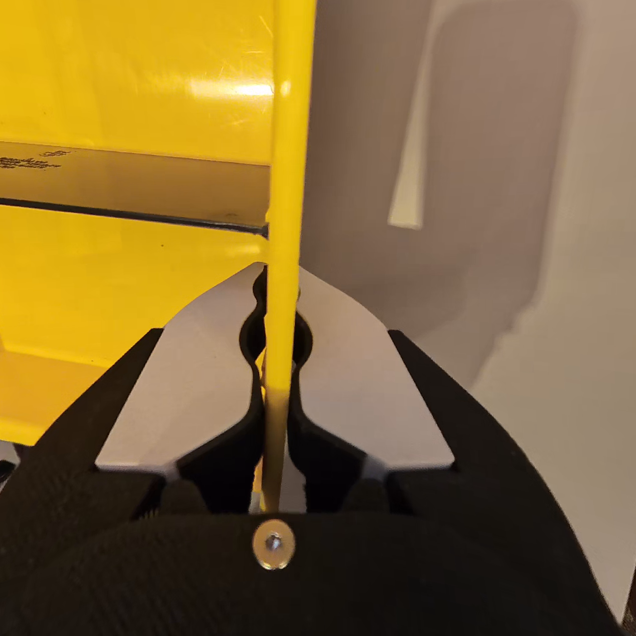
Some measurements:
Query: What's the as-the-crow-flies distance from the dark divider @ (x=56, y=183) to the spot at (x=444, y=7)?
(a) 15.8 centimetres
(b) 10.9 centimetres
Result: (a)
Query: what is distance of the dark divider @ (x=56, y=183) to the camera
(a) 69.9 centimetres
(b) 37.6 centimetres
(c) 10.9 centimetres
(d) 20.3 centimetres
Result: (c)
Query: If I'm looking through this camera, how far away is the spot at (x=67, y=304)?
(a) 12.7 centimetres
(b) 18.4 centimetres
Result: (b)
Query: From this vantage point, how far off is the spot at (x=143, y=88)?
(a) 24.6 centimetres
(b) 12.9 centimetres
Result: (b)
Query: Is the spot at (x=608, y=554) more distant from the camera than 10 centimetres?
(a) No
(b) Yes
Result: (b)
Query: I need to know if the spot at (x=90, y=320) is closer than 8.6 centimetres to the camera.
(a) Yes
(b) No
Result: (b)
